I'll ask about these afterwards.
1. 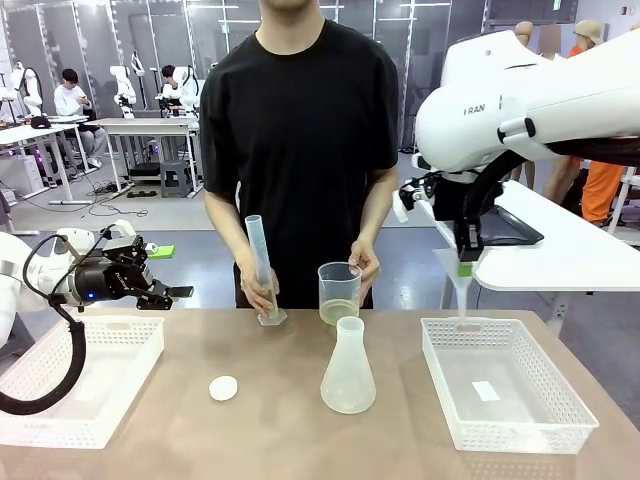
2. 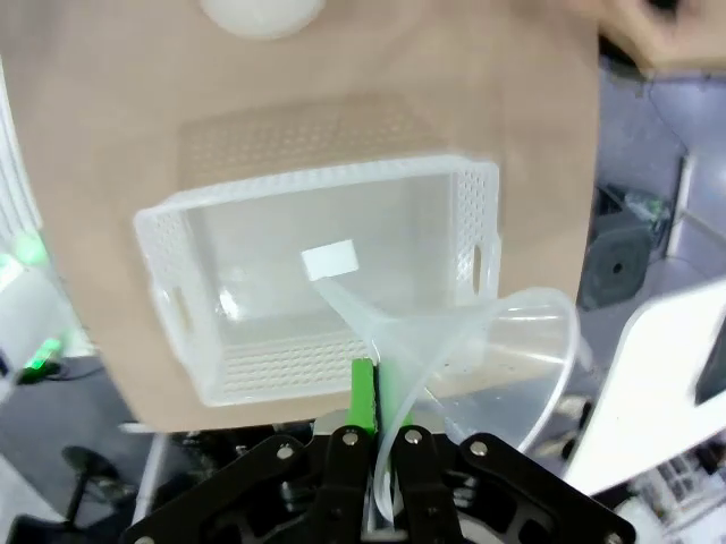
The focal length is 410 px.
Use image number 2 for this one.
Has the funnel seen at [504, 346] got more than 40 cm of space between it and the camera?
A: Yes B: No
B
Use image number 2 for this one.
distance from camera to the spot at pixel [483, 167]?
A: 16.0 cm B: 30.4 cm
B
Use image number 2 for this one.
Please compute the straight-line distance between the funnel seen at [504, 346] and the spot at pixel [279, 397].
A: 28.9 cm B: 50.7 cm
A
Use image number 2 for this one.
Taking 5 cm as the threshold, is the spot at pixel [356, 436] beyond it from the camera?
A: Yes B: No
A
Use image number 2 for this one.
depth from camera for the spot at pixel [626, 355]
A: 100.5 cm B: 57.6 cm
B
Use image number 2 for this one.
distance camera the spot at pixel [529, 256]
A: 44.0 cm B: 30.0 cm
A
